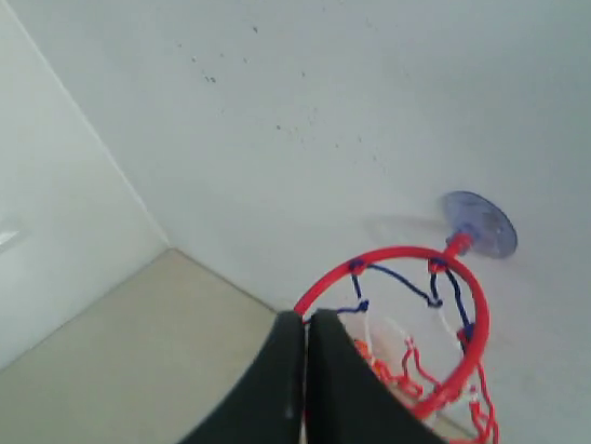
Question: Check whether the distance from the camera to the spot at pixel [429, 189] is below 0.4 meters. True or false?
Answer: True.

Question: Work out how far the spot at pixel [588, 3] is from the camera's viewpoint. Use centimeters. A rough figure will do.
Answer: 15 centimeters.

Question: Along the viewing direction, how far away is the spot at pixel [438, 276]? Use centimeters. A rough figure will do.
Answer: 26 centimeters.

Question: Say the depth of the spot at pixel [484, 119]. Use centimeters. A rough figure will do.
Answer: 21 centimeters.

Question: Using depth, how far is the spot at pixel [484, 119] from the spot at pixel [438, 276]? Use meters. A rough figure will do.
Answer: 0.08 meters.

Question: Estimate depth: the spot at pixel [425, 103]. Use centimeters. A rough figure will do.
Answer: 23 centimeters.

